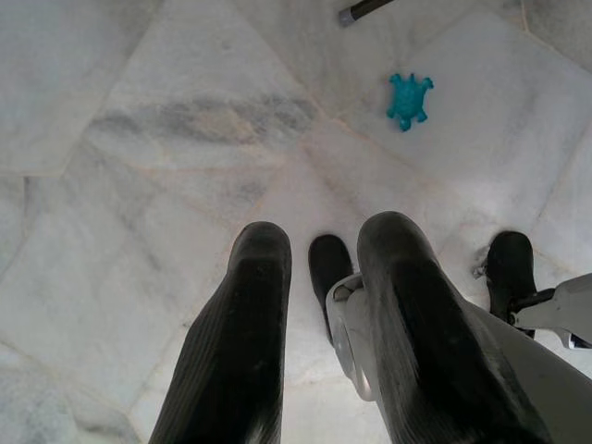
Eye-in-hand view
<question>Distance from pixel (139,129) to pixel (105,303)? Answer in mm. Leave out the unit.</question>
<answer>305</answer>
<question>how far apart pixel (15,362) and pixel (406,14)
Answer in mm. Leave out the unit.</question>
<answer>889</answer>
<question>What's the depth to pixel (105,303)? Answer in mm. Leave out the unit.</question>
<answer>642</answer>
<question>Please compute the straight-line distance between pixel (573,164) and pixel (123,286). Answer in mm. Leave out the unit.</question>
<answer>786</answer>
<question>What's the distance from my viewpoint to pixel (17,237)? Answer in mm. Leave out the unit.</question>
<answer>642</answer>
